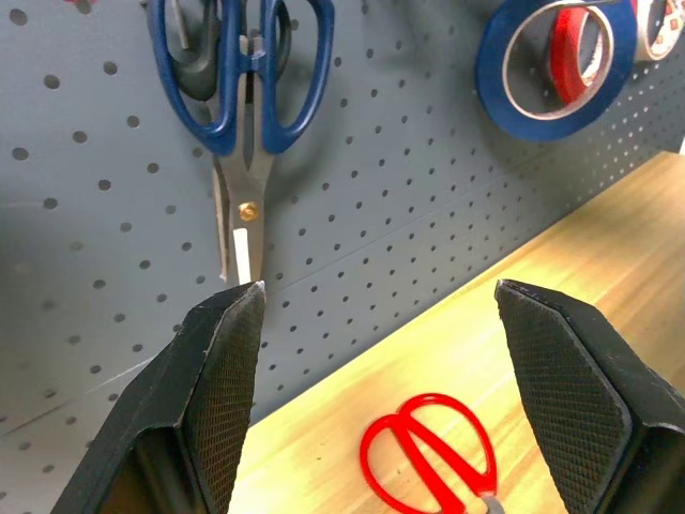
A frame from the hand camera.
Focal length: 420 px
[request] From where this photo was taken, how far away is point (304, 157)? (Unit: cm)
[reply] 27.2 cm
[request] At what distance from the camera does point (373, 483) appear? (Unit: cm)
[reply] 27.3 cm
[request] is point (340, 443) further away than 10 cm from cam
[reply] yes
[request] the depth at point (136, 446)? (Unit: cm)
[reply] 5.9 cm
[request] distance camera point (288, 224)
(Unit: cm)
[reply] 28.8 cm
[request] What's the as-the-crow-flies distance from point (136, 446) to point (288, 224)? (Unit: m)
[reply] 0.235 m
